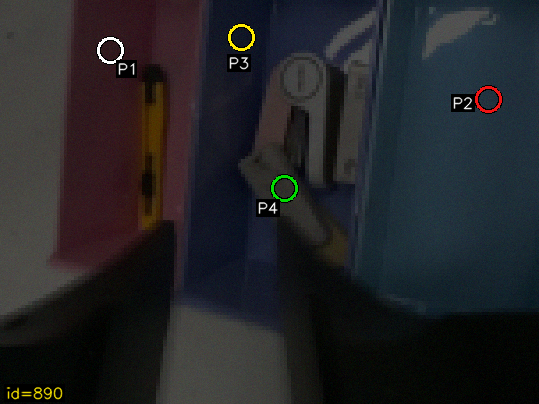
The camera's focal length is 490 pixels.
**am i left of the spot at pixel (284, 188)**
yes

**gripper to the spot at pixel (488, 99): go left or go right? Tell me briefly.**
From what I can see, right.

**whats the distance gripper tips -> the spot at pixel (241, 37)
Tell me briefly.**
0.117 m in a straight line.

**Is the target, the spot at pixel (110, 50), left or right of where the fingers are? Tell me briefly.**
Left, as far as I can tell.

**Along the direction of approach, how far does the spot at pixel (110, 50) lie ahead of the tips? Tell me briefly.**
Close to 0.133 m.

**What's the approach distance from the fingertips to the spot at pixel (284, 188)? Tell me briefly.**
0.060 m or so.

